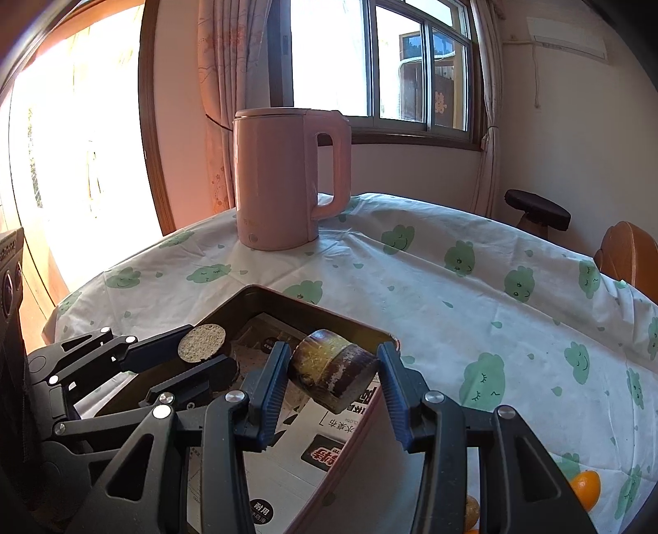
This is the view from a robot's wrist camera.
* **the surface at (x=193, y=361) depth:** 119 millimeters.
* **point-to-point distance the surface at (x=333, y=403)–the surface at (x=193, y=361):** 80 millimeters.
* **more remote of the surface at (x=301, y=373) and the surface at (x=172, y=336):** The surface at (x=172, y=336).
* **the surface at (x=315, y=73) depth estimate:** 922 millimeters.
* **depth at the surface at (x=333, y=403):** 97 millimeters.
